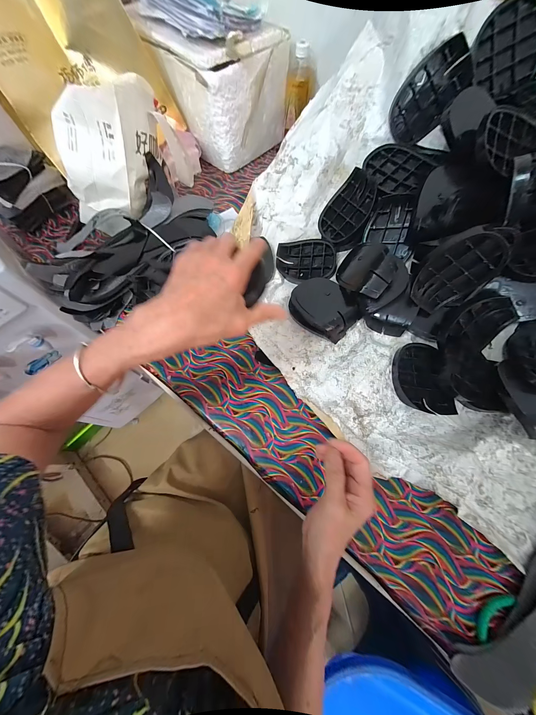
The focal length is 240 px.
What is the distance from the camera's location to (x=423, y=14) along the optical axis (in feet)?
1.261

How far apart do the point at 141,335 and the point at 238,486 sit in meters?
0.367

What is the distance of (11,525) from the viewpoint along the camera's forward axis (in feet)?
0.594

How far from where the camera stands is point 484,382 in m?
0.383

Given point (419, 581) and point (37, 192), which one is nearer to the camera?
point (419, 581)

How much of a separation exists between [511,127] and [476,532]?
1.994 feet

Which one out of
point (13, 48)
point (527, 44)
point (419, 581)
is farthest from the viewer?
point (13, 48)

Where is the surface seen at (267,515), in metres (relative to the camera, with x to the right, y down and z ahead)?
(0.000, 0.293, 0.438)

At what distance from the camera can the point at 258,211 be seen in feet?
1.781

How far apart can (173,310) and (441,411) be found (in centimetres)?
42.9

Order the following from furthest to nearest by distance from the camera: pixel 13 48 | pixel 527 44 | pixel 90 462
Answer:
pixel 90 462
pixel 13 48
pixel 527 44

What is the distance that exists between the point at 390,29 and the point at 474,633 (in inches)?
36.51

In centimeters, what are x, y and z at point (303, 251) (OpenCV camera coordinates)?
(7.5, -22.0, 49.5)

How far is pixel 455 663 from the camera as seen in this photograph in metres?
0.281

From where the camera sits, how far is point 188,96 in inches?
22.21

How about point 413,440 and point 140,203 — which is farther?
point 140,203

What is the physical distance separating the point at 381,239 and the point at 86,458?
1368mm

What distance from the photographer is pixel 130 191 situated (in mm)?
464

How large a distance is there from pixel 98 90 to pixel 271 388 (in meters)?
0.548

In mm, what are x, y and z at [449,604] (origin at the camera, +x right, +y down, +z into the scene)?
(238, 324, 310)

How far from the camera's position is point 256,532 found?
399mm

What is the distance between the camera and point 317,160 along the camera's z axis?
1.613 ft

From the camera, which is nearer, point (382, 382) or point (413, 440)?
point (413, 440)
